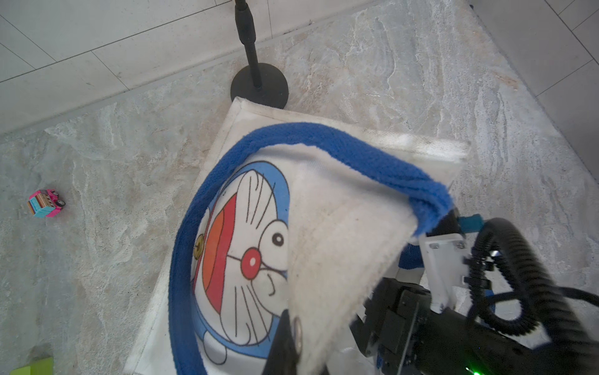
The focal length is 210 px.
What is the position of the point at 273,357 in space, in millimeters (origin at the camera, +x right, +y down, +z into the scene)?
(-6, 47, 65)

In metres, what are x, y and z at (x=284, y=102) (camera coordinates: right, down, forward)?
(-0.016, -0.158, 0.391)

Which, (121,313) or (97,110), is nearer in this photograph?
(121,313)

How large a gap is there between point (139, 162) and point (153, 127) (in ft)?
0.23

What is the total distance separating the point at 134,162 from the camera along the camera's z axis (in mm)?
384

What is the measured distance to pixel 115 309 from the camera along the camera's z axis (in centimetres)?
33.1

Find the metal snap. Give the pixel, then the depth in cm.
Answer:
[296, 328], 7.8 cm

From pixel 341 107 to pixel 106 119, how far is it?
0.45m

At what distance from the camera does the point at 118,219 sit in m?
0.36

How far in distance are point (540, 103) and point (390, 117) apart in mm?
282

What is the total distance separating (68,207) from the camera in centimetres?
36.9

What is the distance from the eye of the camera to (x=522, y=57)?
1.354ft

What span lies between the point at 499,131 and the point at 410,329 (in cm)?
40.6

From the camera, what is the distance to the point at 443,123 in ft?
1.27

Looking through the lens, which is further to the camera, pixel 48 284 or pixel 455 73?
pixel 455 73

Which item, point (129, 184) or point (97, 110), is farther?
point (97, 110)

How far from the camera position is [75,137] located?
1.311 feet

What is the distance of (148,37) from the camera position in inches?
14.60
